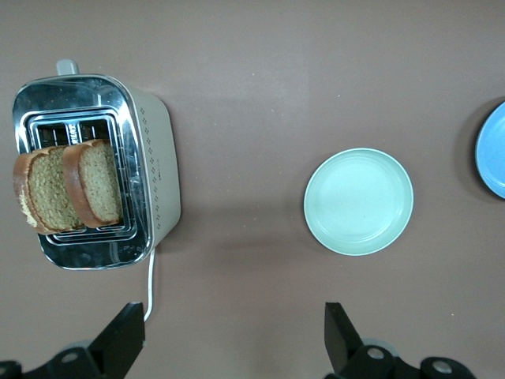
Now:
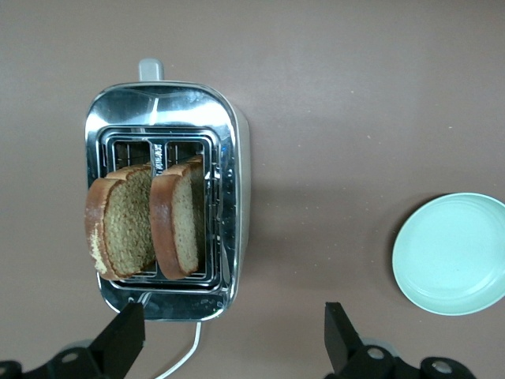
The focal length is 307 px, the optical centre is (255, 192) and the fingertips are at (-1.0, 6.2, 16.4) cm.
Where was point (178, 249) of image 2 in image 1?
[91, 200]
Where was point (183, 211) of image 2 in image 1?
[95, 173]
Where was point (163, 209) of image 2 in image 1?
[73, 169]
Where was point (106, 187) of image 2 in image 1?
[28, 158]
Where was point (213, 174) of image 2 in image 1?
[119, 144]
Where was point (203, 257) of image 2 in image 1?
[121, 212]
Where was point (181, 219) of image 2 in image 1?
[93, 179]
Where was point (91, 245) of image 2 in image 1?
[20, 203]
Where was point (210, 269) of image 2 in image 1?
[127, 220]
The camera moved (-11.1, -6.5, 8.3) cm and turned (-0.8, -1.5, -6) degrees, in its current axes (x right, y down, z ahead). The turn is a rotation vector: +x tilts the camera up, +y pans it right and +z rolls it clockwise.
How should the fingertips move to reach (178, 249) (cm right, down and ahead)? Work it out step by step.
Match in image 1: (91, 200)
Lens distortion: small
With the camera's turn undone = (91, 200) rotated by (0.8, 1.5, 6) degrees = (101, 179)
Disparity in x = 101 - 178 = -77 px
Pixels from centre = 101 - 255 = -154 px
Depth = (focal length * move right - pixels from centre * move ahead) / disparity = (307 * (-11.1) - (-154) * 8.3) / (-77) = (-3407.7 - (-1278.2)) / (-77) = -2129.5 / (-77) = 27.7 cm
Right of the camera = (x - centre x) * depth / focal length = (178 - 255) * 27.7 / 307 = -6.9 cm
Down from the camera = (y - centre y) * depth / focal length = (249 - 192) * 27.7 / 307 = 5.1 cm
Offset = (right, down, depth) - fingertips = (-6.9, 5.1, 27.7) - (-1.0, 6.2, 16.4) = (-5.9, -1.1, 11.3) cm
Would the fingertips close on that exact spot? no
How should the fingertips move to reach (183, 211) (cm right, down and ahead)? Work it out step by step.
Match in image 1: (95, 173)
Lens distortion: small
With the camera's turn undone = (95, 173) rotated by (0.8, 1.5, 6) degrees = (108, 153)
Disparity in x = 108 - 183 = -75 px
Pixels from centre = 108 - 255 = -147 px
Depth = (focal length * move right - pixels from centre * move ahead) / disparity = (307 * (-11.1) - (-147) * 8.3) / (-75) = (-3407.7 - (-1220.1)) / (-75) = -2187.6 / (-75) = 29.2 cm
Right of the camera = (x - centre x) * depth / focal length = (183 - 255) * 29.2 / 307 = -6.8 cm
Down from the camera = (y - centre y) * depth / focal length = (211 - 192) * 29.2 / 307 = 1.8 cm
Offset = (right, down, depth) - fingertips = (-6.8, 1.8, 29.2) - (-1.0, 6.2, 16.4) = (-5.8, -4.4, 12.8) cm
Would the fingertips close on that exact spot? no
